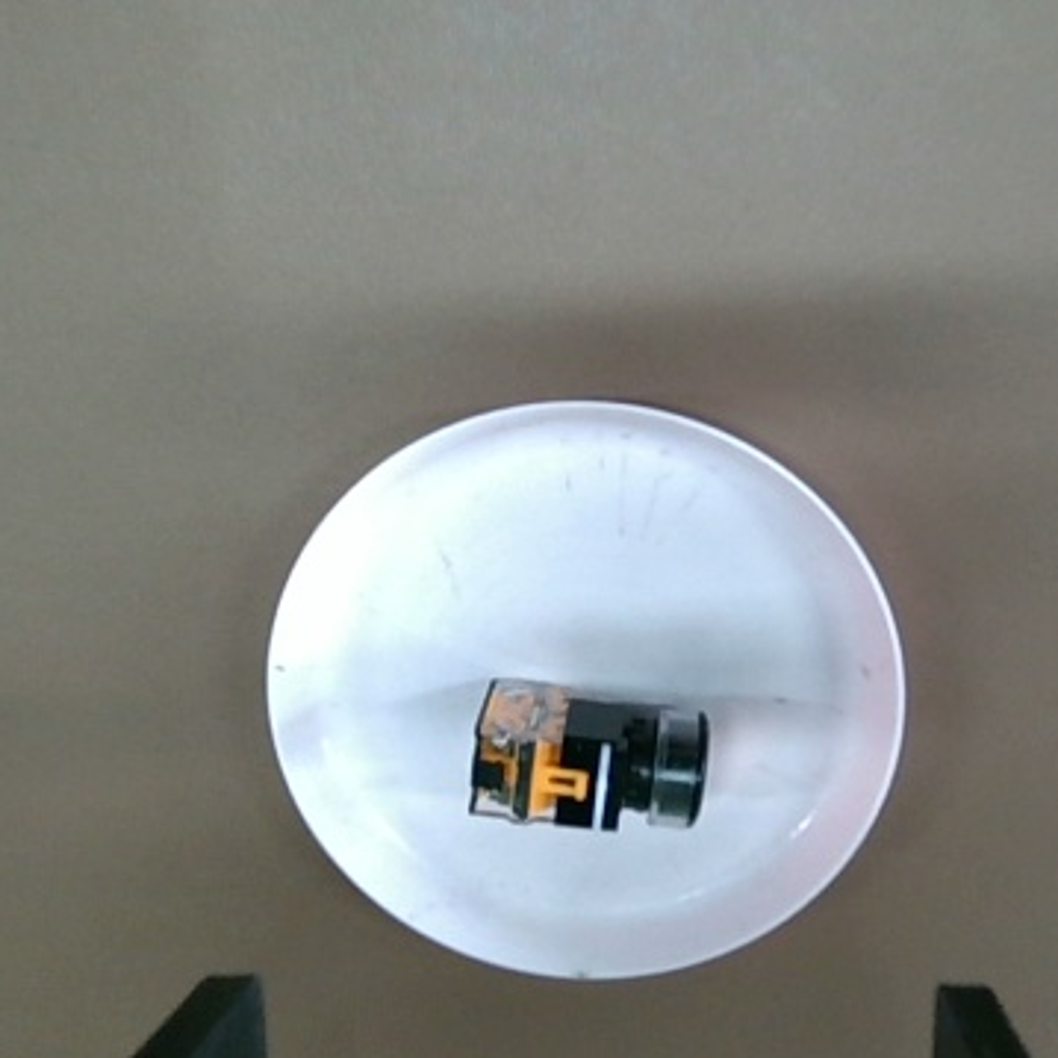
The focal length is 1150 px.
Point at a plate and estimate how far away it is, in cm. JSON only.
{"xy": [608, 549], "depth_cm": 33.2}
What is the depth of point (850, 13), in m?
0.288
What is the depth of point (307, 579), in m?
0.321
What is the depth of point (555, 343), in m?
0.315
